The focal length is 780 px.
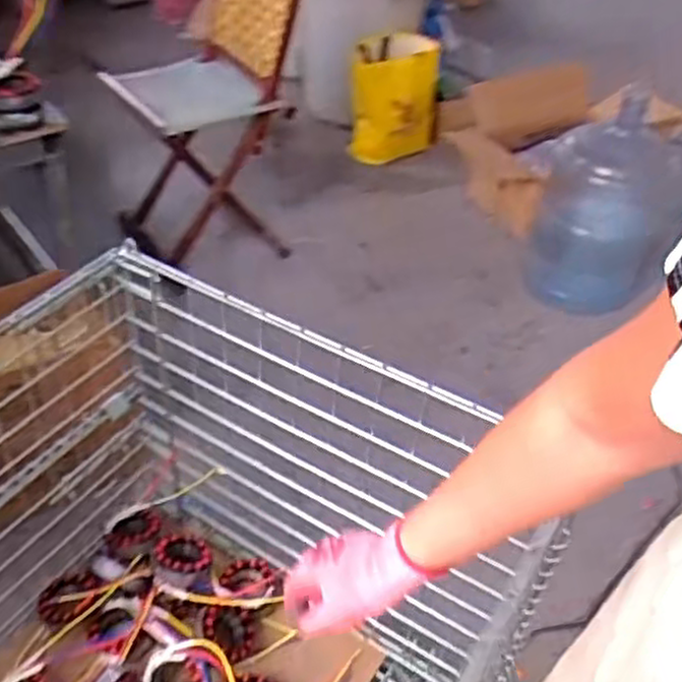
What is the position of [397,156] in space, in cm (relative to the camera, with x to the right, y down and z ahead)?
(15.5, -51.5, 227.2)

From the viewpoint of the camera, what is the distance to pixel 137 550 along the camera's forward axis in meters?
1.064

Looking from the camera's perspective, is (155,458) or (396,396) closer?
(396,396)

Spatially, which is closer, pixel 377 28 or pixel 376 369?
pixel 376 369

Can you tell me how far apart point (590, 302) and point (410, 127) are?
0.753 metres

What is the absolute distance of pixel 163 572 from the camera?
1.047 m

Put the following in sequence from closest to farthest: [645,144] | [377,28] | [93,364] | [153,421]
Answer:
[93,364]
[153,421]
[645,144]
[377,28]

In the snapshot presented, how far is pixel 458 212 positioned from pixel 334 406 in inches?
54.00

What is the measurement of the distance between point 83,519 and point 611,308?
49.53 inches

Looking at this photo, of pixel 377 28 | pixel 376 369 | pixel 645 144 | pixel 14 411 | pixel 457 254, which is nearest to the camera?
pixel 376 369

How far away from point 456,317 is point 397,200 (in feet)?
1.501

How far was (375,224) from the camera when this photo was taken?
6.764 ft

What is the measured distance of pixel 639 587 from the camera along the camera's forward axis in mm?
640

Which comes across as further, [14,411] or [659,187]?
[659,187]

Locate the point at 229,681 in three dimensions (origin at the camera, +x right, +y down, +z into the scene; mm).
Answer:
(-141, 432, 956)

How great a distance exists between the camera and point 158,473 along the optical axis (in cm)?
115.5

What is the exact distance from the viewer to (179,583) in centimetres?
104.4

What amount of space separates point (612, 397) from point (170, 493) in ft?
2.882

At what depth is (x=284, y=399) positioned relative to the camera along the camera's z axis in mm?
906

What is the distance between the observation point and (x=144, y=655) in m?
1.034

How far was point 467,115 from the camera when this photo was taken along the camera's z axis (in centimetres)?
233.9

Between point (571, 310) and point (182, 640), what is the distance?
120.3cm

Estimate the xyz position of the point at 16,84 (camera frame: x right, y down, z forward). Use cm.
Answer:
(-51.8, -40.8, 124.2)
